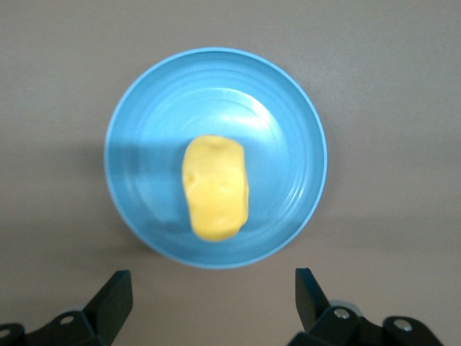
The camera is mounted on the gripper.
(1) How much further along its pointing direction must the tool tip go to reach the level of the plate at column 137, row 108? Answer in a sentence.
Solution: Along the gripper's pointing direction, the plate at column 137, row 108 lies ahead of the fingertips by 9.8 cm.
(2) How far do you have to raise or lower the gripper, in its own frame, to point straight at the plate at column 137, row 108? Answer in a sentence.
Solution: The TCP, moving up or down in the gripper's own frame to center on the plate at column 137, row 108, needs to go 10.8 cm up.
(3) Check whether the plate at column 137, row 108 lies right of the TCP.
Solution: No
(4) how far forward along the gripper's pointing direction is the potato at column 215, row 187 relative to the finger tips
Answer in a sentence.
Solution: The fingertips would draw even with the potato at column 215, row 187 after a forward move of 6.3 cm.
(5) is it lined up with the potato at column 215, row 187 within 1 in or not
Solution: No
